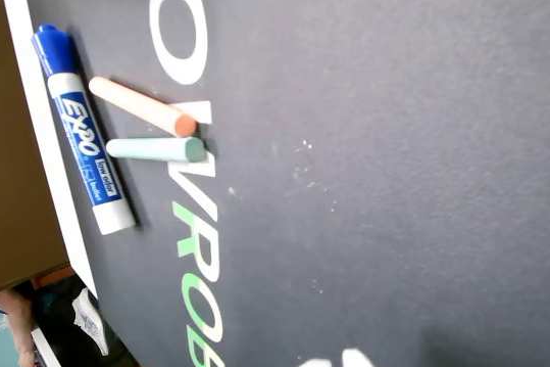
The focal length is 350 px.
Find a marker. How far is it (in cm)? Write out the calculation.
Location: (52, 44)
Edges: (45, 24), (117, 230)
Size in pixels = sqrt((117 - 45)^2 + (230 - 24)^2) = 218 px
True size: about 11.7 cm
Depth = focal length * true size / size in pixels = 350 * 11.7 / 218 = 18.8 cm
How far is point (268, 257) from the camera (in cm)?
13.3
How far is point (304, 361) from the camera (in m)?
0.138
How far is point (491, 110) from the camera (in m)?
0.068
